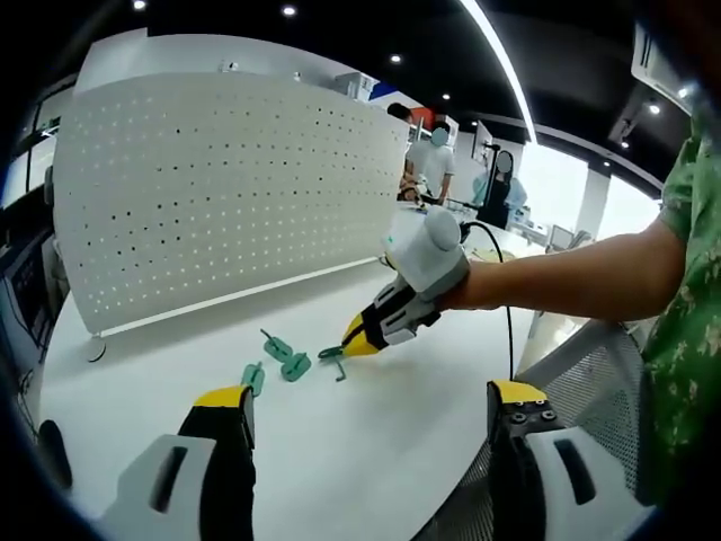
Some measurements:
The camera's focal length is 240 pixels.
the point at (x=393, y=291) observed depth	0.289 metres
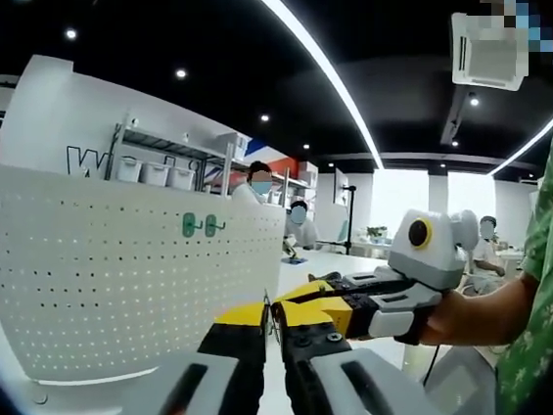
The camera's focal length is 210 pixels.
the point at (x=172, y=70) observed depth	2.102 metres
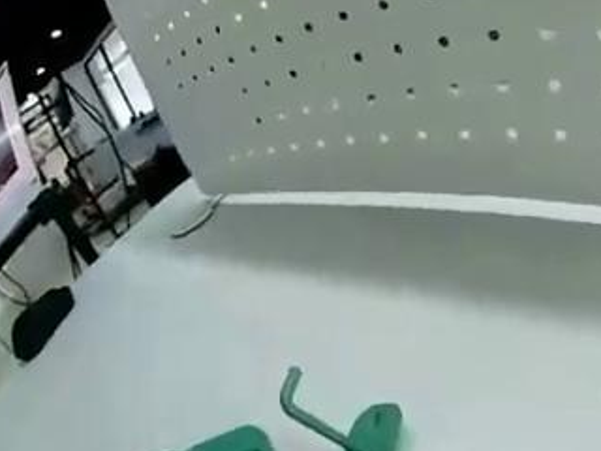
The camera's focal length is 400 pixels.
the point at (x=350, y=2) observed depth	0.187 metres
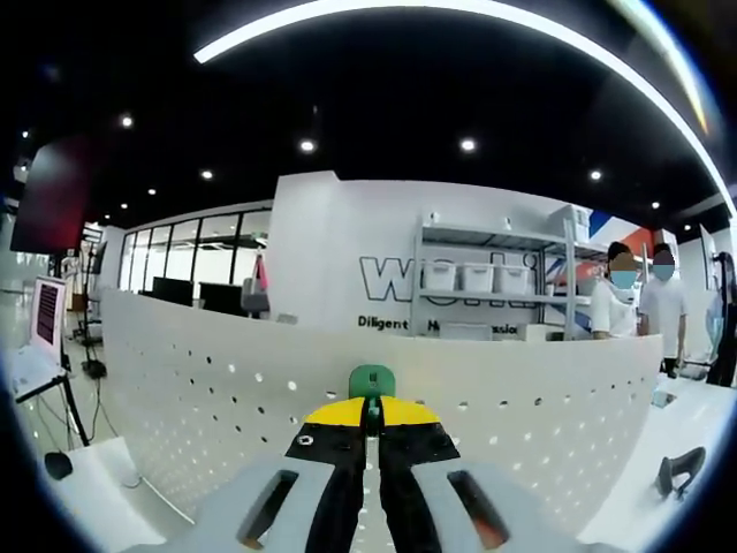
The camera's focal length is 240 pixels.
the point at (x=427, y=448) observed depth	0.063 metres
